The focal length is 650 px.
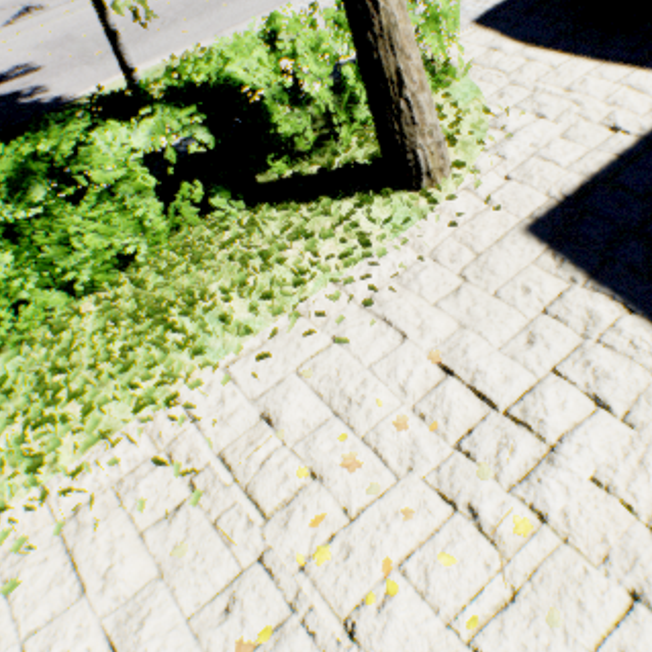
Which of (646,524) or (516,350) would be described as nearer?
(646,524)

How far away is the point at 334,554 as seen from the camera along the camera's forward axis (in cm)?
392

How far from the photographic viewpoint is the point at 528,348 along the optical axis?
4.51 meters

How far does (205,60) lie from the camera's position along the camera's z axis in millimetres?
6267

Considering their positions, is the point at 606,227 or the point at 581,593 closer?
the point at 581,593

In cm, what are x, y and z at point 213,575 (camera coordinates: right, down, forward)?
(-62, 137, 403)

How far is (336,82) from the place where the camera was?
7.75 metres

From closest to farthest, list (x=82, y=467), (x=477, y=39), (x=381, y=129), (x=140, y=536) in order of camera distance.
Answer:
(x=140, y=536) → (x=82, y=467) → (x=381, y=129) → (x=477, y=39)

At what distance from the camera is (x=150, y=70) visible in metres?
9.34

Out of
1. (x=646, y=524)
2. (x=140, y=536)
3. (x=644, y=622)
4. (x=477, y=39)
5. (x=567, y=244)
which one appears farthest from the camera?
(x=477, y=39)

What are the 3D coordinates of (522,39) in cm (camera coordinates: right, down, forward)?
(249, -362, 765)

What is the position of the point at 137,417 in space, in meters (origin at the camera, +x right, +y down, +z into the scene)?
(-1.33, 0.61, 4.97)

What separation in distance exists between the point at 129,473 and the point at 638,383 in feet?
11.1

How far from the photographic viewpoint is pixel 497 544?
3715 mm

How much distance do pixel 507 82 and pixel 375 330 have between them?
12.6 feet

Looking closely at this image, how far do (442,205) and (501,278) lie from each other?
1113mm

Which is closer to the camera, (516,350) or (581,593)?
(581,593)

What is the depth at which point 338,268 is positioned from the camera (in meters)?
5.51

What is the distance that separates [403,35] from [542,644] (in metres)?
4.30

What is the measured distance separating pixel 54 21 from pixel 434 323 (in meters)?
11.5

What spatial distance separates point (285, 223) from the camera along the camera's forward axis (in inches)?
239

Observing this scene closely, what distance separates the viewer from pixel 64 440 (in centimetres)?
501

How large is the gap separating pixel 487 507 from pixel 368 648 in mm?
953
